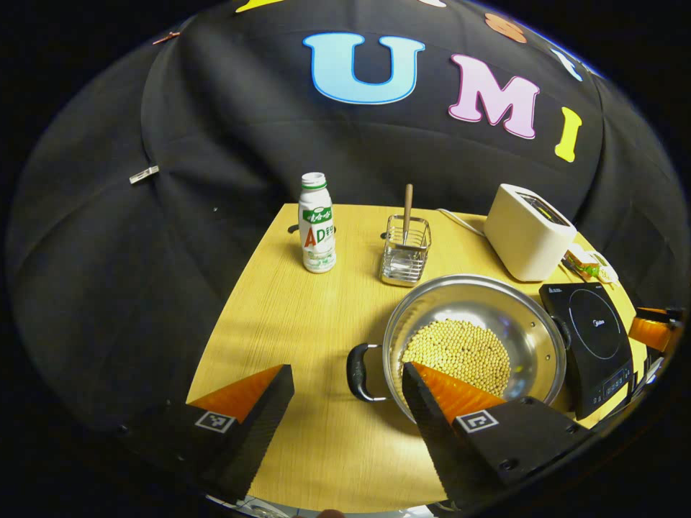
Prompt: What's the straight distance from the point at (218, 367) over to the point at (453, 116), in m? Answer in a sentence.
Response: distance from the point at (218, 367) to the point at (453, 116) is roughly 0.865 m

Prompt: Is the point at (520, 195) less than 0.3 m away from where the picture was taken? (yes/no)
Response: No.

Prompt: What's the distance between the point at (440, 360) and the point at (312, 134), in m? Answer in a sentence.
Response: The distance separating the point at (440, 360) and the point at (312, 134) is roughly 0.664 m.

Prompt: Quick one: depth of the point at (363, 126), in m? Answer in a sentence.
Response: Relative to the camera, the point at (363, 126) sits at a depth of 0.553 m.

Prompt: What depth does the camera see the point at (312, 134) at, in m? Answer in a sentence.
Response: The point at (312, 134) lies at roughly 0.560 m from the camera.

Prompt: Which of these two is further from the camera: the point at (440, 360), the point at (453, 116)? Answer in a sentence.
Response: Of the point at (440, 360) and the point at (453, 116), the one farther from the camera is the point at (453, 116).

Prompt: Order the point at (276, 316) and the point at (218, 367) by distance to the camera: which is closest? Answer in a sentence.
Response: Of the point at (276, 316) and the point at (218, 367), nearest the camera position is the point at (218, 367).

